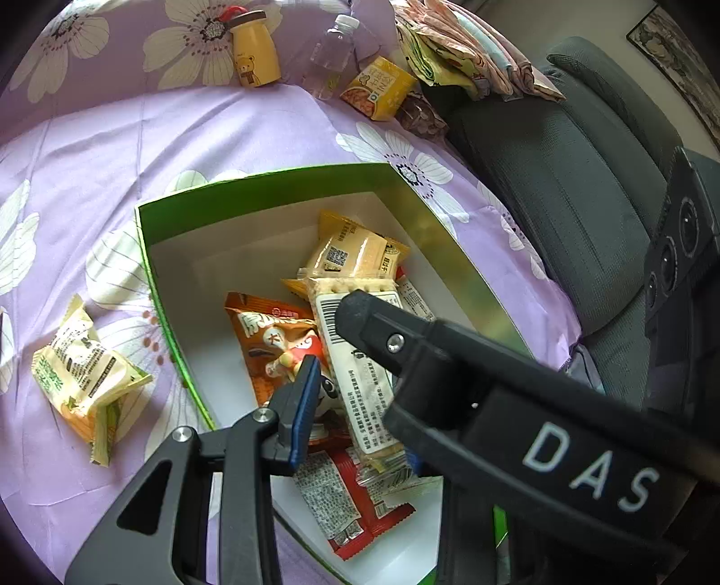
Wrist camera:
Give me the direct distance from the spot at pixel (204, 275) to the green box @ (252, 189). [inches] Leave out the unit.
2.8

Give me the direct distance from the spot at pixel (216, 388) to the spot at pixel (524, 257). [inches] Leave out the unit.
20.3

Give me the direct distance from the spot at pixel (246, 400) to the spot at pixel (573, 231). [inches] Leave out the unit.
26.7

